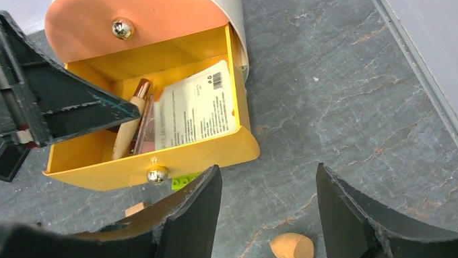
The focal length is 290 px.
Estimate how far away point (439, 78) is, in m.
0.478
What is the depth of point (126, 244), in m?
0.054
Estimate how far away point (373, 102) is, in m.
0.449
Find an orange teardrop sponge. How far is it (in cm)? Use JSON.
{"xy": [293, 249], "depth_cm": 34.7}
